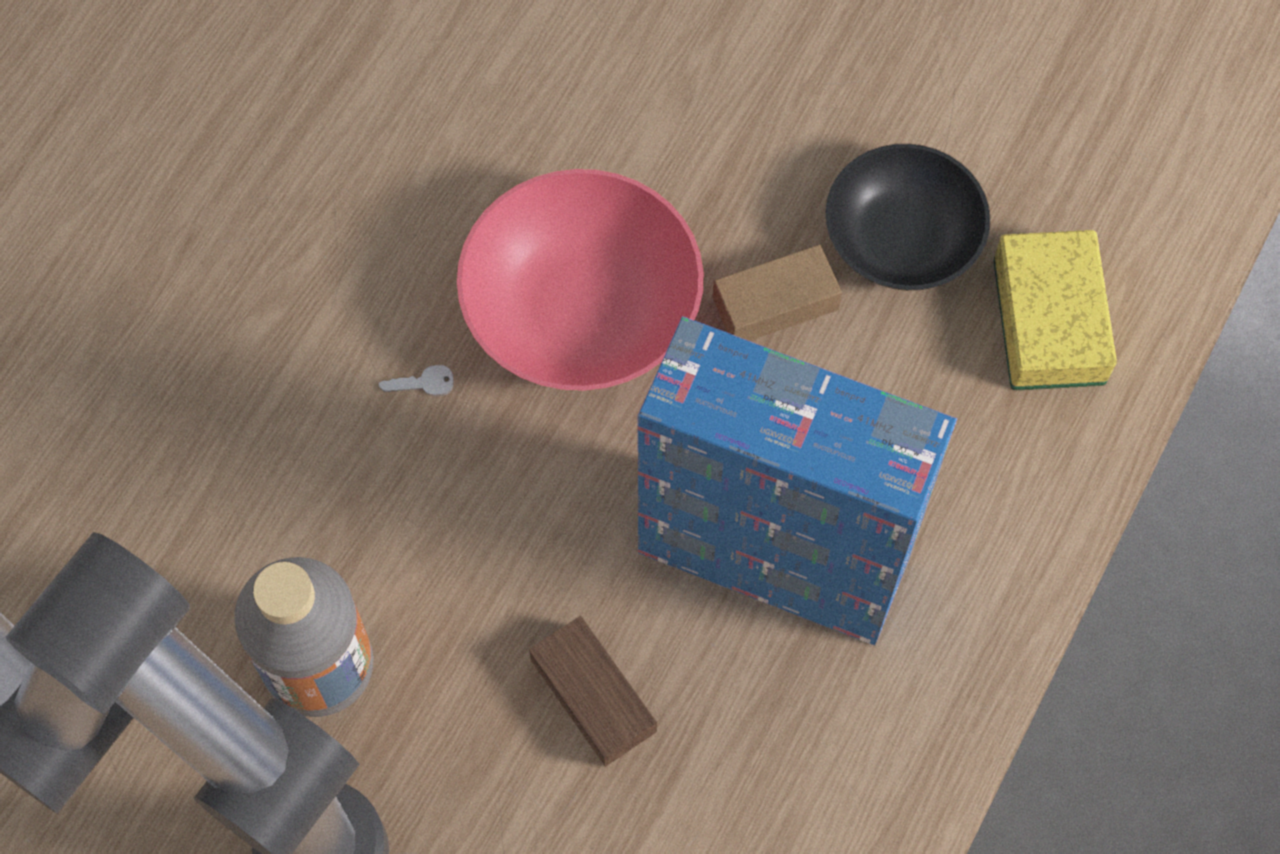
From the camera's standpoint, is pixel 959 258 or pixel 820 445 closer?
pixel 820 445

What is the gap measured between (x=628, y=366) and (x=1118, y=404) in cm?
29.8

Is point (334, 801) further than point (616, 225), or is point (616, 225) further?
point (616, 225)

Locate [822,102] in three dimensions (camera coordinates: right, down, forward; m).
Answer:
(0.117, -0.209, 1.422)

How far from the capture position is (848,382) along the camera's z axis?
1.115 meters

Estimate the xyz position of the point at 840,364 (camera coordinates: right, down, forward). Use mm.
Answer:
(122, -38, 1351)

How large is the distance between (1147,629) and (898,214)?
2.521 feet

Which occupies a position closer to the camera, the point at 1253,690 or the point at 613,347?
the point at 613,347

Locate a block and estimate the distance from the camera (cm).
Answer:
(593, 691), 124.9 cm

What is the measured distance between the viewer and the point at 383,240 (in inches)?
54.49

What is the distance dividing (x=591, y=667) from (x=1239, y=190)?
517mm

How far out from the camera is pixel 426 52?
143.6 cm

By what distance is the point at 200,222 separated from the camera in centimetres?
138.9

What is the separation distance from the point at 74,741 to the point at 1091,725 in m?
1.171

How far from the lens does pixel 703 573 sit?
1289mm

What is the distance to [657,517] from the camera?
123.4 cm

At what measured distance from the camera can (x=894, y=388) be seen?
134.5cm

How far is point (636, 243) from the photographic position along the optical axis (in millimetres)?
1369

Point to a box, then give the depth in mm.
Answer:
[777,294], 1341 mm
